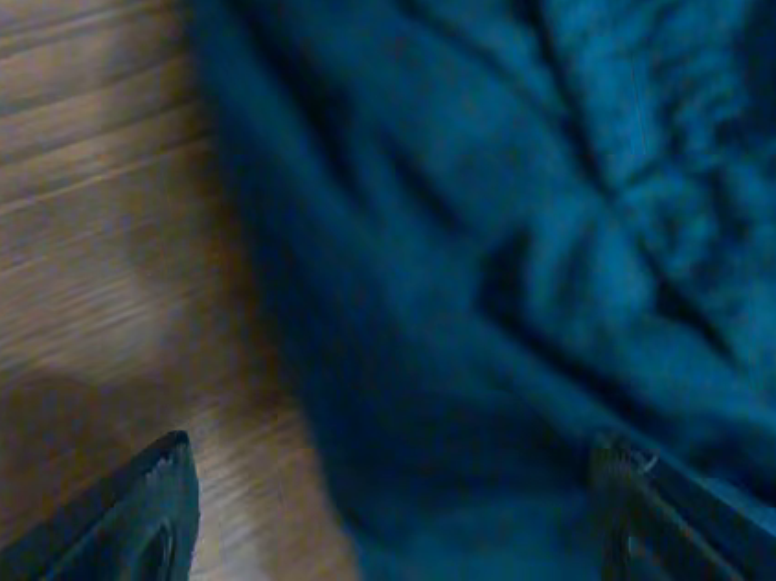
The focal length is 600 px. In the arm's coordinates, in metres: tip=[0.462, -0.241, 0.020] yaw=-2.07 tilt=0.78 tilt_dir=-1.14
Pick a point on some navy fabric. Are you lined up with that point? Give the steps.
Navy fabric: pixel (602, 133)
Going straight down, the gripper lands at: (326, 437)
Error right in the picture ≈ 0.062 m
Error up in the picture ≈ 0.069 m
Picture right, in the arm's axes = (cos(yaw), sin(yaw)) = (cos(-2.07), sin(-2.07)) = (-0.479, -0.878)
Picture up, in the arm's axes = (-sin(yaw), cos(yaw)) = (0.878, -0.479)
Move = error right * picture right + error up * picture up = 0.062 * (-0.479, -0.878) + 0.069 * (0.878, -0.479) = (0.031, -0.087) m
Goal = tip + move = (0.462, -0.241) + (0.031, -0.087) = (0.493, -0.328) m
Length of the move = sqrt(0.031^2 + (-0.087)^2) = 0.092 m
Lined up (within 0.02 m)? 0.092 >= 0.02, so no
